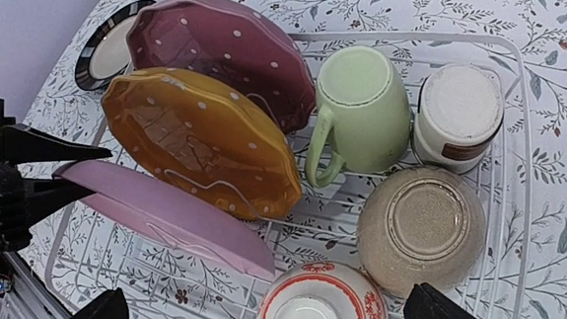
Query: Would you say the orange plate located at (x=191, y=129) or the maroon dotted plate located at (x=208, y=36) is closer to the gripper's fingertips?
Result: orange plate
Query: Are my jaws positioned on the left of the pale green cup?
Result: yes
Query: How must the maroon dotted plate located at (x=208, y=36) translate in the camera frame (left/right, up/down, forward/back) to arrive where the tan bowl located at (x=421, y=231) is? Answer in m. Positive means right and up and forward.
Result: (0.156, -0.152, -0.072)
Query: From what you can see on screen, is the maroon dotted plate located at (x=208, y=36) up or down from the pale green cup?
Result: up
